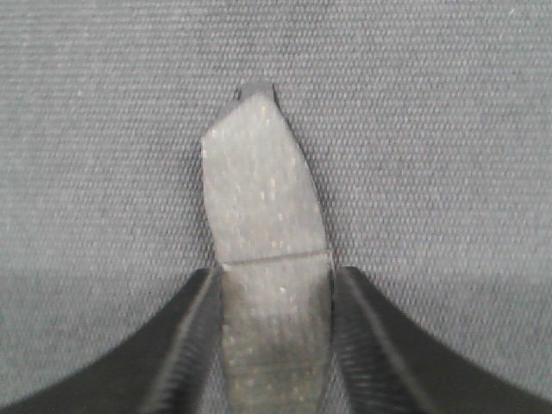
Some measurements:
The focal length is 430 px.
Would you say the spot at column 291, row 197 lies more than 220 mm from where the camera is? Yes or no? No.
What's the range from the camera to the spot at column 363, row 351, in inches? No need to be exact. Maybe 4 in.
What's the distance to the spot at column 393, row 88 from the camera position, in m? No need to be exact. About 0.12 m.
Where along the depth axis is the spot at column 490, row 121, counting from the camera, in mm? 123 mm, roughly.
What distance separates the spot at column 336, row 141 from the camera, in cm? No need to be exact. 13 cm, roughly.
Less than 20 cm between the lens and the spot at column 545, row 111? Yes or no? Yes.
